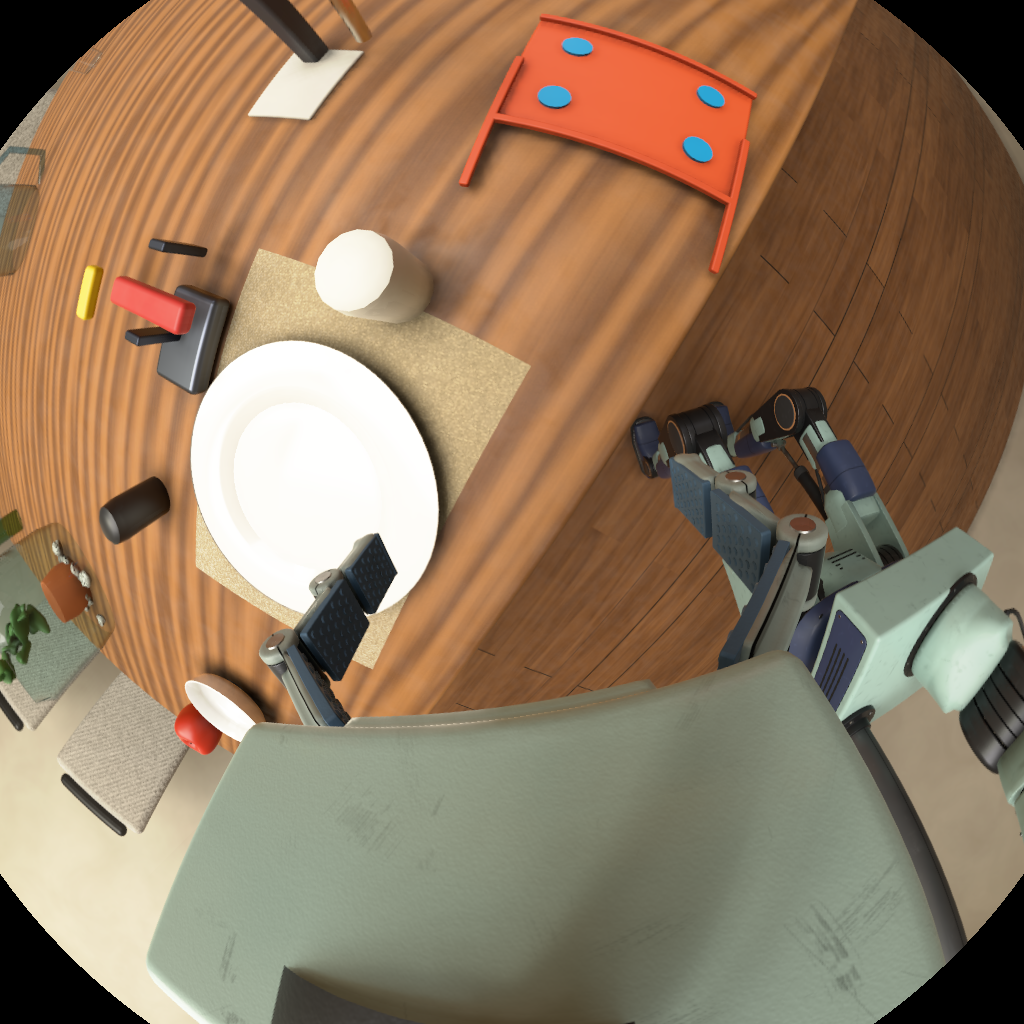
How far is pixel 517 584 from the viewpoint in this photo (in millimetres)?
382

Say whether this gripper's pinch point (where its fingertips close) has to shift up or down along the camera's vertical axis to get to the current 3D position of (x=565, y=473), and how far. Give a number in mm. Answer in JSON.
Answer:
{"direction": "up", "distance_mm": 37}

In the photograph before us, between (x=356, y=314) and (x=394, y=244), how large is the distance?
5.1 cm

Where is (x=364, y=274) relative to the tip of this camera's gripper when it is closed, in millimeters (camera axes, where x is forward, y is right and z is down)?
(8, -91, -141)

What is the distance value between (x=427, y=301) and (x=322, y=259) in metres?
0.10

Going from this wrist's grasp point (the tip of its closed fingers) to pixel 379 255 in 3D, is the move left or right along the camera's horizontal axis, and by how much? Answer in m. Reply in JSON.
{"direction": "left", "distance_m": 0.082}

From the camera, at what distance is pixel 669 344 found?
0.28 m

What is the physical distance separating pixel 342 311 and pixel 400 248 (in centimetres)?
5.4

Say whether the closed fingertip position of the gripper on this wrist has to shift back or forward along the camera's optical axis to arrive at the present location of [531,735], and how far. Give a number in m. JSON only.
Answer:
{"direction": "back", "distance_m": 0.129}

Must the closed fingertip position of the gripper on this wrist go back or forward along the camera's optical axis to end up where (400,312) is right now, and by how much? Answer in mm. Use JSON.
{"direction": "forward", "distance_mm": 68}

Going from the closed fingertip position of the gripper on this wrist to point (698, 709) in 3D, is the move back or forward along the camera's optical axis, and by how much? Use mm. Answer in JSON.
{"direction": "back", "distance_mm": 134}

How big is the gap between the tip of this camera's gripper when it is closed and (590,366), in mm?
183

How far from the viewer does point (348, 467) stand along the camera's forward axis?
0.33 meters

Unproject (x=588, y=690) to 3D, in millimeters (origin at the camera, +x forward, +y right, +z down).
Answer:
(1585, 352, 822)

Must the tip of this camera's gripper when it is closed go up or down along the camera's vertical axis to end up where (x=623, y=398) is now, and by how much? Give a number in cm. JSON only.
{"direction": "up", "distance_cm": 10.0}

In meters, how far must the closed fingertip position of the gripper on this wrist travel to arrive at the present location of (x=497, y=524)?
0.18

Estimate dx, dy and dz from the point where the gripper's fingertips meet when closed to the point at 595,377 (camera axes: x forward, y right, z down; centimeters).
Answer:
(12.6, 6.4, -11.5)

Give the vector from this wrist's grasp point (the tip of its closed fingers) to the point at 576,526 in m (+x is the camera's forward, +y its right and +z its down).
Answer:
(1.067, 0.208, 0.045)

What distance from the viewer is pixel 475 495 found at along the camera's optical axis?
1.124 ft

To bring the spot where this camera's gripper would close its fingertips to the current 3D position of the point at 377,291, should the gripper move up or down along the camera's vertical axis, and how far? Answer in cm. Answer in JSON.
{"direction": "up", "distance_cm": 13.2}
